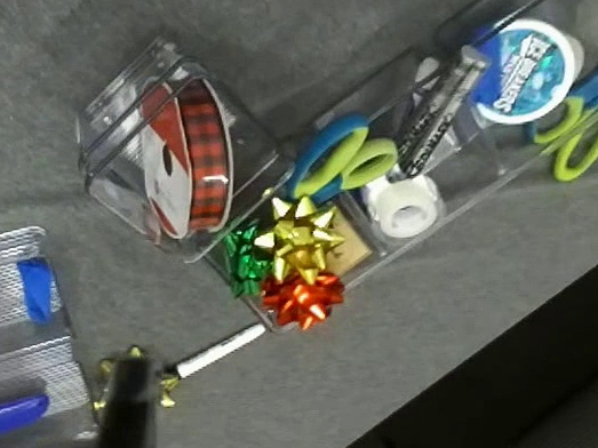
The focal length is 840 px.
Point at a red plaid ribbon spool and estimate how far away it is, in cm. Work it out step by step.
Location: (188, 170)
Endpoints: (182, 88), (193, 232)
Span in pixels = √((193 − 182)² + (232 − 88)²) = 144 px
True span ≈ 8.5 cm
Depth = focal length × true span ÷ span in pixels = 840 × 8.5 ÷ 144 = 49.6 cm
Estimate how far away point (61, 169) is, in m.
0.598
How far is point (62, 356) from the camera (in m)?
0.677
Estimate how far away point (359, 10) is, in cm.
58.6
